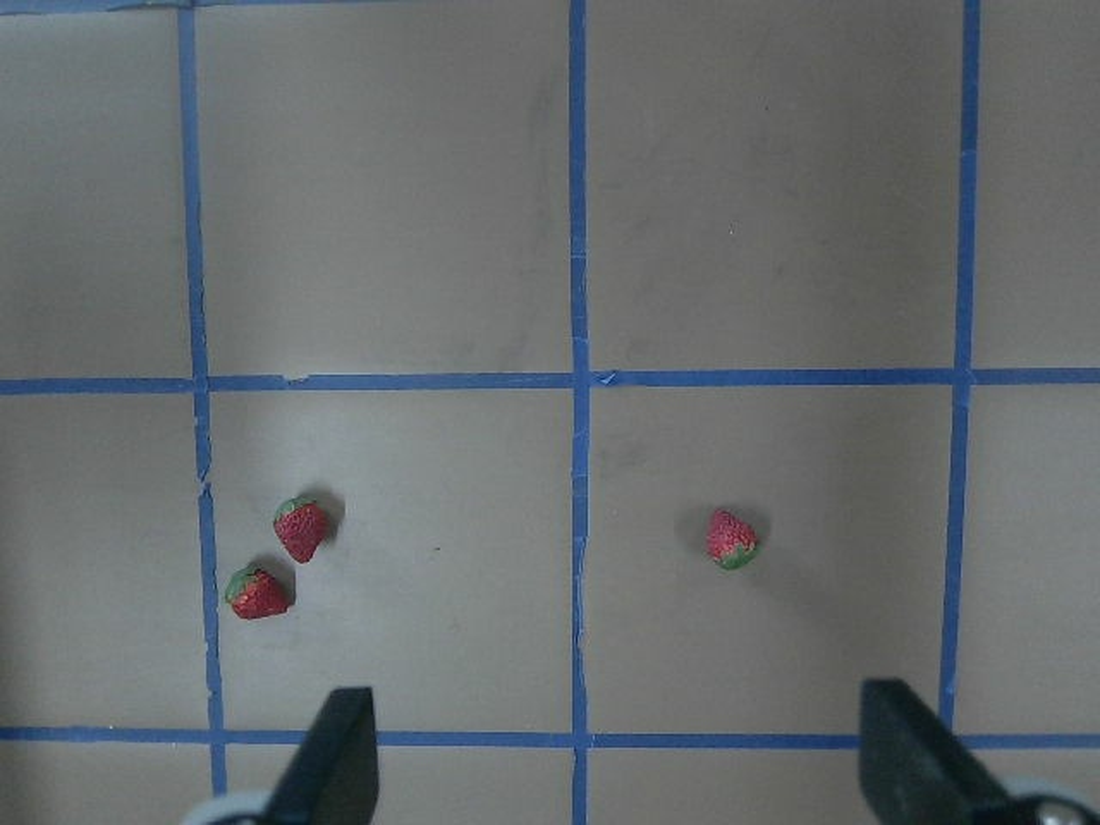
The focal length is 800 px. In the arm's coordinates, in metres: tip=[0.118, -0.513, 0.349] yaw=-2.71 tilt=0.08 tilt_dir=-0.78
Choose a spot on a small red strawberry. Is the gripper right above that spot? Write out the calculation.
Small red strawberry: at (299, 519)
Going straight down, the gripper lands at: (593, 488)
Error right in the image ≈ -0.180 m
Error up in the image ≈ -0.012 m
Image right, in the arm's axes = (cos(yaw), sin(yaw)) = (cos(-2.71), sin(-2.71)) = (-0.908, -0.418)
Image up, in the arm's axes = (-sin(yaw), cos(yaw)) = (0.418, -0.908)
Move = error right * image right + error up * image up = -0.180 * (-0.908, -0.418) + (-0.012) * (0.418, -0.908) = (0.158, 0.086) m
Goal = tip + move = (0.118, -0.513) + (0.158, 0.086) = (0.276, -0.427) m
Distance to move = sqrt(0.158^2 + 0.086^2) = 0.180 m
Lined up (within 0.02 m)? 0.180 >= 0.02, so no
